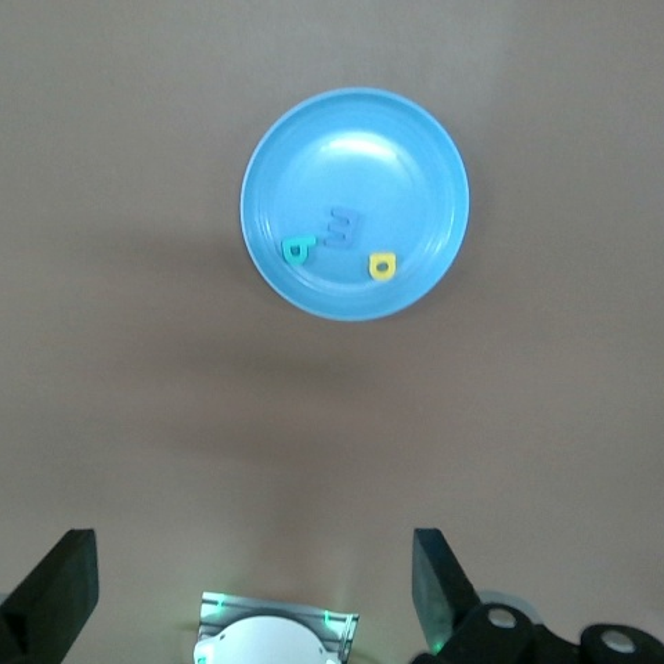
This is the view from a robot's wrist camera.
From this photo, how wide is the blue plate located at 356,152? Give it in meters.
0.197 m
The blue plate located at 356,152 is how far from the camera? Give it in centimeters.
46.4 cm
